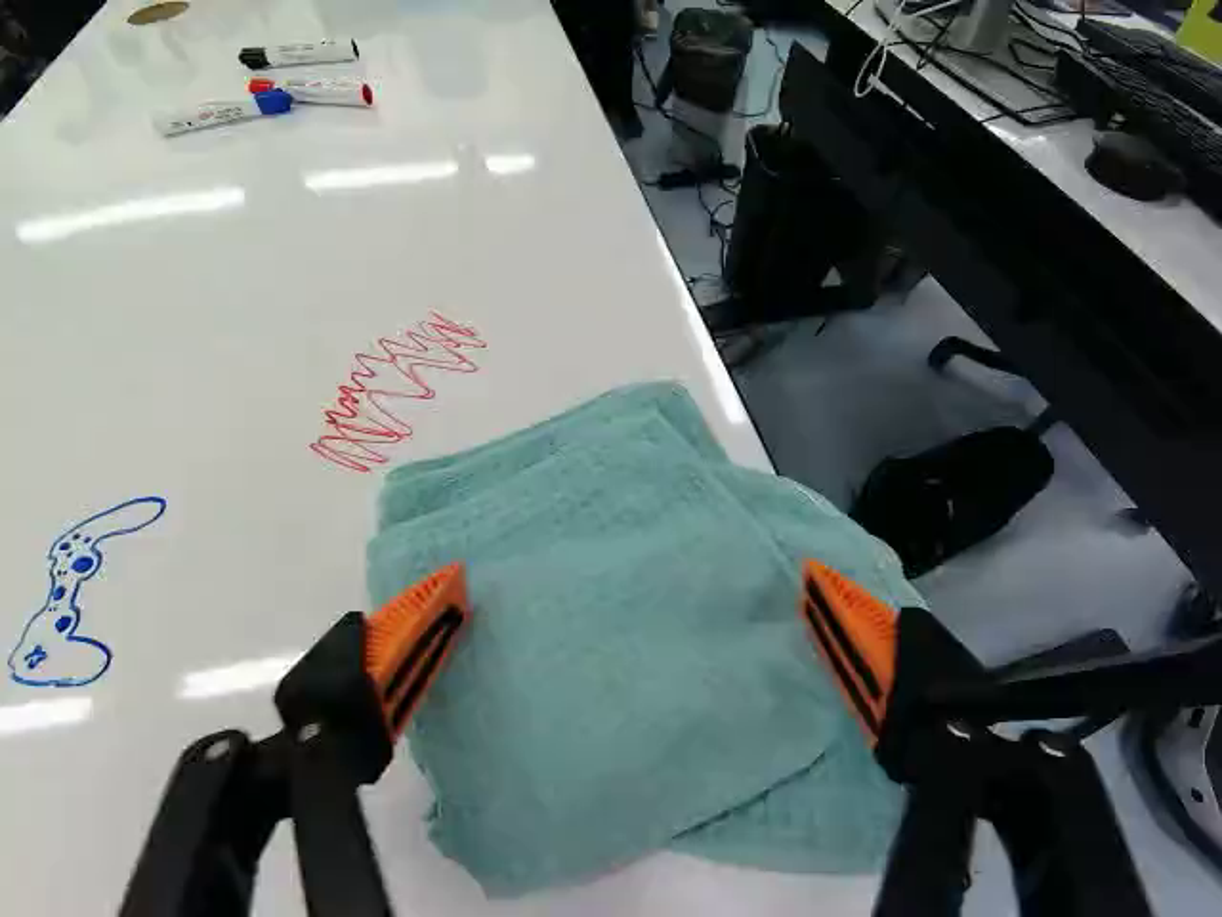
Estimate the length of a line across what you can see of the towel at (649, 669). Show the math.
Physical size ≈ 20.0 cm
Endpoints: (632, 384), (661, 849)
Size in the image = √((661 − 632)² + (849 − 384)²) = 466 px
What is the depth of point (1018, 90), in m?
0.48
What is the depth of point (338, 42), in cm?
45.6
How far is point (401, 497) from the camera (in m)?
0.21
